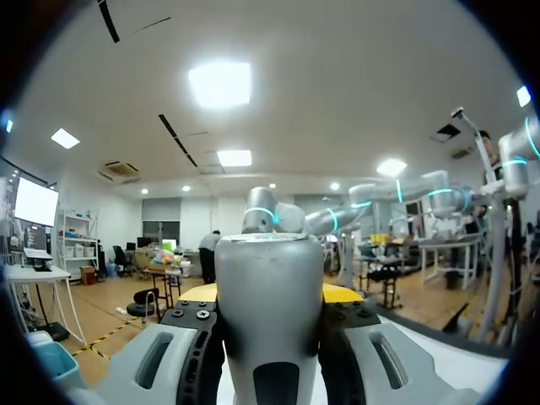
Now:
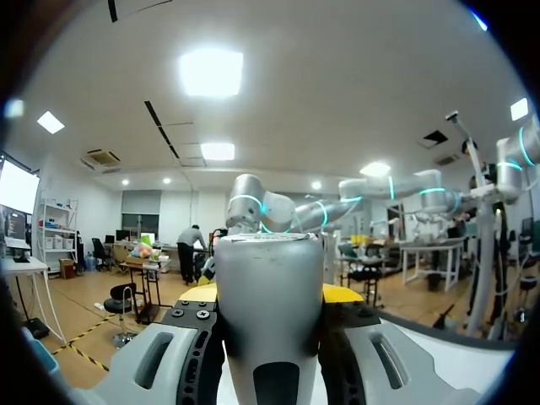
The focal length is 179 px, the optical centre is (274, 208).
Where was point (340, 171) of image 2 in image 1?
[355, 172]
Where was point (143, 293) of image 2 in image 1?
[165, 297]
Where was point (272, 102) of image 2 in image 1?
[283, 108]
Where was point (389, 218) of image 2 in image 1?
[408, 215]
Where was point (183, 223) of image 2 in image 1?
[204, 228]
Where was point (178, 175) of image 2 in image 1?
[197, 182]
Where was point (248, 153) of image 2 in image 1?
[264, 158]
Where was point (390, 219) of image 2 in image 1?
[409, 217]
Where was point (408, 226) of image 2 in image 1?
[427, 223]
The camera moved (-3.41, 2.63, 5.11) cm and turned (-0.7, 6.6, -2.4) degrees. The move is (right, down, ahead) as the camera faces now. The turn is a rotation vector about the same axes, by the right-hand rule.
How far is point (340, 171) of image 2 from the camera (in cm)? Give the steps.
Same point in image 1: (355, 172)
Lens distortion: too large to triangulate
Estimated depth: about 424.3 cm
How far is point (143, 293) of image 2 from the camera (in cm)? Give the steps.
Same point in image 1: (165, 297)
Lens distortion: too large to triangulate
Estimated depth: about 140.0 cm
